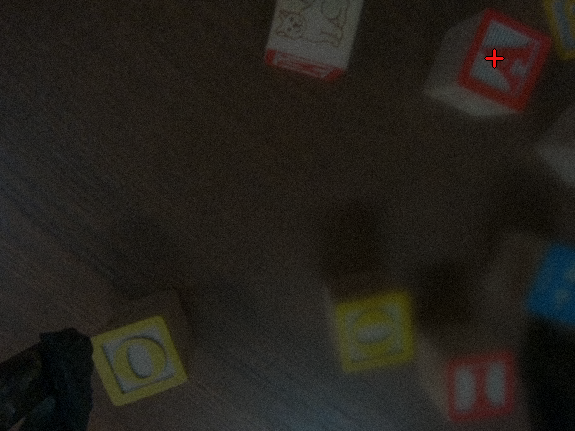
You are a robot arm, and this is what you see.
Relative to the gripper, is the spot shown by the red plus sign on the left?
no
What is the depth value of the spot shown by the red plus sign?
15.7 centimeters
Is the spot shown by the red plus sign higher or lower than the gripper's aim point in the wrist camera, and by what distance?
5.4 centimeters up
